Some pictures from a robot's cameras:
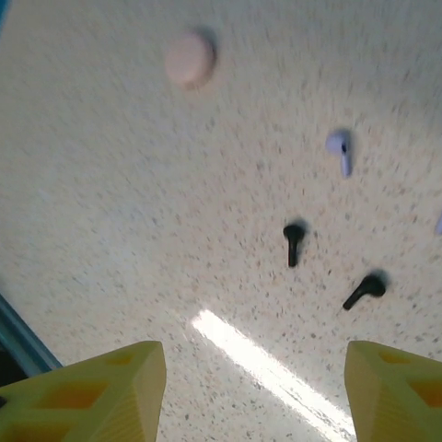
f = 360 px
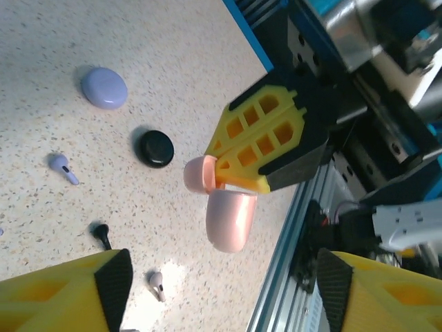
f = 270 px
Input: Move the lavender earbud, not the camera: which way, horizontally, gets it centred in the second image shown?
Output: right
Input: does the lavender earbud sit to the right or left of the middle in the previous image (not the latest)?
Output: right
